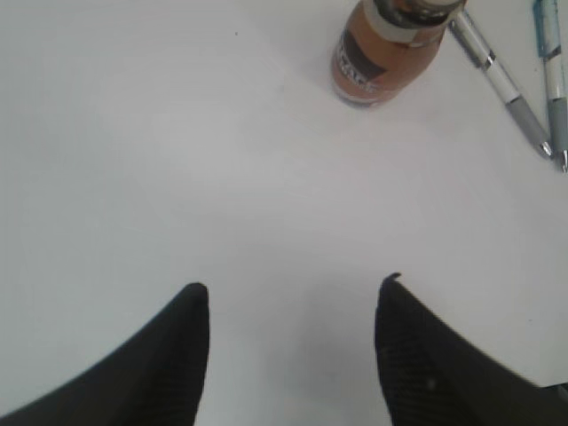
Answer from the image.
Q: For the fingers to point straight at the bottle, how much horizontal and vertical travel is needed?
[A] left 5.3 centimetres, up 6.9 centimetres [B] left 5.3 centimetres, down 6.9 centimetres [C] right 5.3 centimetres, up 6.9 centimetres [D] right 5.3 centimetres, down 6.9 centimetres
A: C
